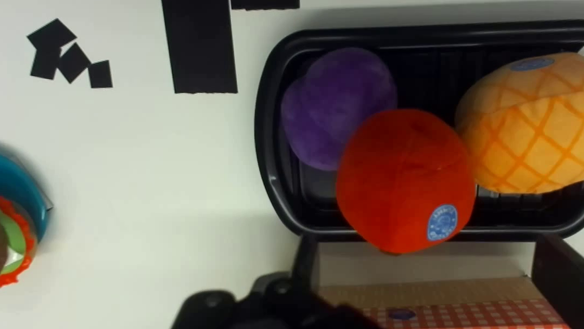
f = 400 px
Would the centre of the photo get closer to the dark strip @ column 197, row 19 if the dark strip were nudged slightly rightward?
Yes.

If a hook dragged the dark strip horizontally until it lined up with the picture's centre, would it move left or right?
Right.

